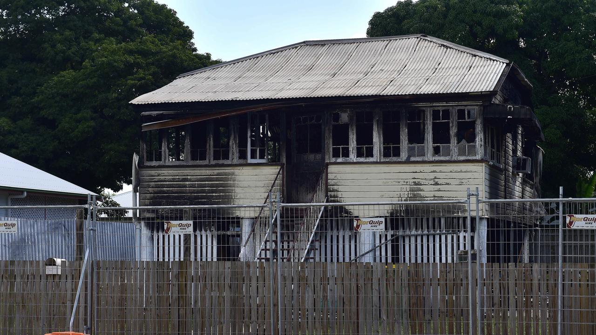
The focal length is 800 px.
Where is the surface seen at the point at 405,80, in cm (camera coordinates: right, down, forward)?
(275, -222, 2050)

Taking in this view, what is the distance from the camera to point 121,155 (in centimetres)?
3228

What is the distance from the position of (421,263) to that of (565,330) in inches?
79.3

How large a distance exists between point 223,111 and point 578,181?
18.4 meters

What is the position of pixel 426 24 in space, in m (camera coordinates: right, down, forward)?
(5.46, -6.08, 34.19)

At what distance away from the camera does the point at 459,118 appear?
1961 cm

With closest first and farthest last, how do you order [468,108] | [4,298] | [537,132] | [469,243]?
[469,243], [4,298], [468,108], [537,132]

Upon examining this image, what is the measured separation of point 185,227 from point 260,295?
143cm

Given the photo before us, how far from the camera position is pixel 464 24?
32.9 m

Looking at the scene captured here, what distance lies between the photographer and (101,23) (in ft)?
122

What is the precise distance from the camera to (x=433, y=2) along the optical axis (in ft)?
113

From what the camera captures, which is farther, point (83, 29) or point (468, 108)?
point (83, 29)

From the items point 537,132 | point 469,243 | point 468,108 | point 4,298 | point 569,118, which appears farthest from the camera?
point 569,118

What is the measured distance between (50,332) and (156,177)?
9796 millimetres

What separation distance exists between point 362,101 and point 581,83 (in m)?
17.6

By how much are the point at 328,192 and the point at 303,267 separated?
8.56 m

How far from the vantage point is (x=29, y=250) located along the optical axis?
11938mm

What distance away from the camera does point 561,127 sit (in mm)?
32125

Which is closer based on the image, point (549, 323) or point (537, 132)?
point (549, 323)

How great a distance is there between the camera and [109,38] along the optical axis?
3541cm

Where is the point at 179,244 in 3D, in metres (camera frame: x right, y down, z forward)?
(-2.11, 1.38, 14.35)

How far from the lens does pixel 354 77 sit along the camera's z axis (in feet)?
70.7
